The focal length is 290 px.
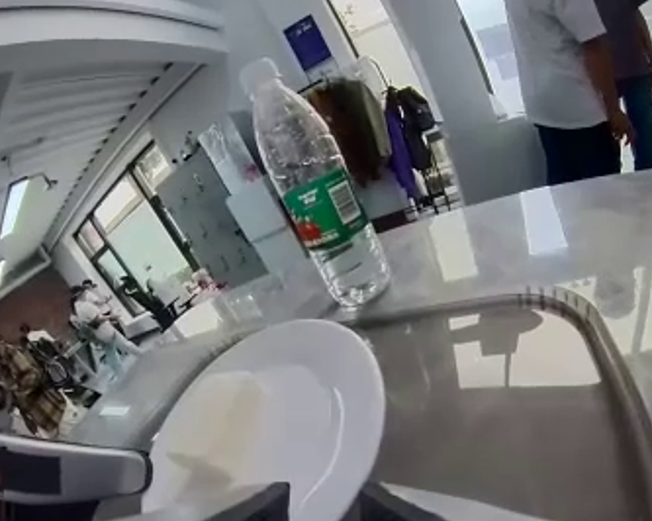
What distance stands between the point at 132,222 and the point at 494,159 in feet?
15.85

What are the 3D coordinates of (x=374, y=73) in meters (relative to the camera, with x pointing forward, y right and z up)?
(2.382, 0.405, 1.594)

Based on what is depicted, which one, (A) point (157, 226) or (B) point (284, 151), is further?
(A) point (157, 226)

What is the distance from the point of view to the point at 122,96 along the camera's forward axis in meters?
2.78

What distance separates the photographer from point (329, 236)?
0.829ft

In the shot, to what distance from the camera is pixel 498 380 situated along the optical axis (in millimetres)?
136

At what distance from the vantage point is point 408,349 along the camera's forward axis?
0.19m

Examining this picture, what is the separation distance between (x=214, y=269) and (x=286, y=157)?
345.9 cm

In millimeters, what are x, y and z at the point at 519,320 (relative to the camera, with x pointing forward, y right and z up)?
(169, 126, -34)

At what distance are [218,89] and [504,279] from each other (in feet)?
11.58

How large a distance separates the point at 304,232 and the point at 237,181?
2824 mm

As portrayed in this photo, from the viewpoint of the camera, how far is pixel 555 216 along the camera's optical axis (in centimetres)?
27.9

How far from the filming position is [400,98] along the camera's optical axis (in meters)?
2.37

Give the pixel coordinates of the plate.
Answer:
(327, 384)

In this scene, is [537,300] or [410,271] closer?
[537,300]

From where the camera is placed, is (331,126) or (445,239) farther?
(331,126)

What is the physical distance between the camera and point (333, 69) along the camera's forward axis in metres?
2.58

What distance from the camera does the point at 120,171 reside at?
387.6 cm
